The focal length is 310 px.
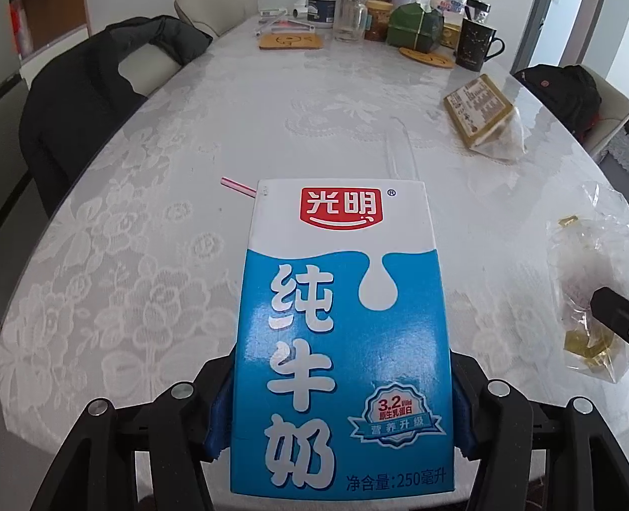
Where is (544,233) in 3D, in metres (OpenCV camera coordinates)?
(0.238, -0.024, 0.256)

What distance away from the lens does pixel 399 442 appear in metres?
0.07

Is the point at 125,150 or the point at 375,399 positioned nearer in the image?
the point at 375,399

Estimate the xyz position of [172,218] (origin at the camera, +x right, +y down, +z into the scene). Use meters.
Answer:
(-0.122, -0.031, 0.244)

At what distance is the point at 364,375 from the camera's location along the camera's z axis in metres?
0.08

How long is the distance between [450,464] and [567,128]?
1067mm

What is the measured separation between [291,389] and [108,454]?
54 millimetres

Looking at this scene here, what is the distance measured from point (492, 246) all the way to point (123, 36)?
577 mm

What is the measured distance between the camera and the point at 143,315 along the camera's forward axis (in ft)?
0.62

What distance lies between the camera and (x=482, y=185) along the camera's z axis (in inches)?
11.52

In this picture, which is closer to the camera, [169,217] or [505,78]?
[169,217]

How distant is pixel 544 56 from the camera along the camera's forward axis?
197.2 centimetres

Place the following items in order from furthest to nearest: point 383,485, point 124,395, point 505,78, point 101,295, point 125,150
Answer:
point 505,78, point 125,150, point 101,295, point 124,395, point 383,485

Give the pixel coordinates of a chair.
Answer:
[90, 93]

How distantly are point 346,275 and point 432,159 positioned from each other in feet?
0.89

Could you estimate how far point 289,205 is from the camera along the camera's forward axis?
0.11m

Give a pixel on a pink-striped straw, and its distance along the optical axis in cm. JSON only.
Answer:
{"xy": [238, 187], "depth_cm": 27.0}

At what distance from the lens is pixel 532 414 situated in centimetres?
5.7

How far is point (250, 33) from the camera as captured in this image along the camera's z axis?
633mm
